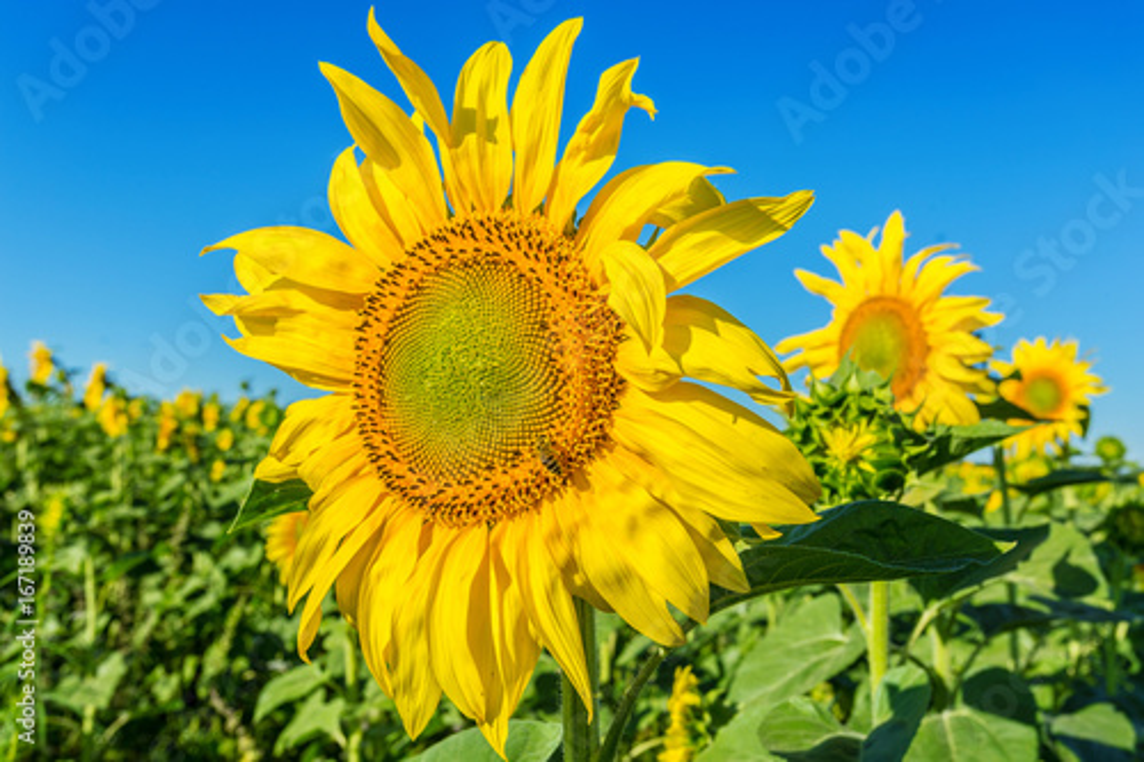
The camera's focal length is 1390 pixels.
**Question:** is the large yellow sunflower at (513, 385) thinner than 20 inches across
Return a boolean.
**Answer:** True

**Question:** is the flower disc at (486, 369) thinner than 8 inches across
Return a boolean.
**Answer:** True

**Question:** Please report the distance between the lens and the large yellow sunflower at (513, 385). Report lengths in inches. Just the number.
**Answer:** 18.9

